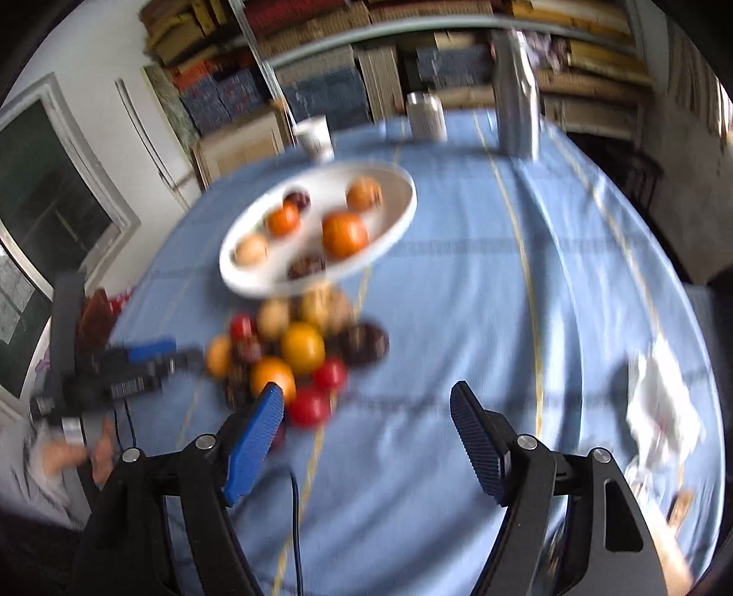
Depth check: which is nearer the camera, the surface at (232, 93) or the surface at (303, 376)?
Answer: The surface at (303, 376)
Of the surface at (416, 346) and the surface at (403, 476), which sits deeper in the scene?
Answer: The surface at (416, 346)
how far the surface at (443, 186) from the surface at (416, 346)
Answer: 0.240 m
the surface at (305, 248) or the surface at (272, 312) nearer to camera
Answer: The surface at (272, 312)
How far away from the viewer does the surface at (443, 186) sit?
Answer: 0.345 m
